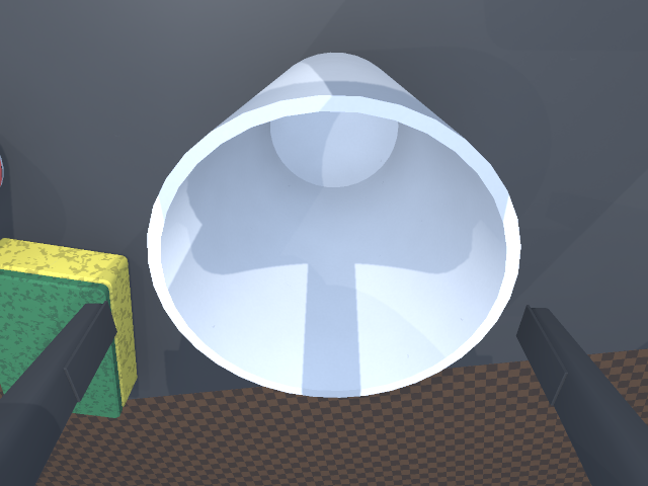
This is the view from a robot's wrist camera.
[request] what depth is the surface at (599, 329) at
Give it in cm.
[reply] 26 cm.
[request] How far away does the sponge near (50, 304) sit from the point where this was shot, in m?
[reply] 0.22 m from the camera.
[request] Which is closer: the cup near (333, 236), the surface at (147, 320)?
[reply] That would be the cup near (333, 236).
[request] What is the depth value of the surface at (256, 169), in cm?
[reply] I'd estimate 17 cm.
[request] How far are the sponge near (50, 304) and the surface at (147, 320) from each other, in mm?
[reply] approx 56 mm
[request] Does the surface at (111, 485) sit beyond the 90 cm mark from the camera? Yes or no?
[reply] yes
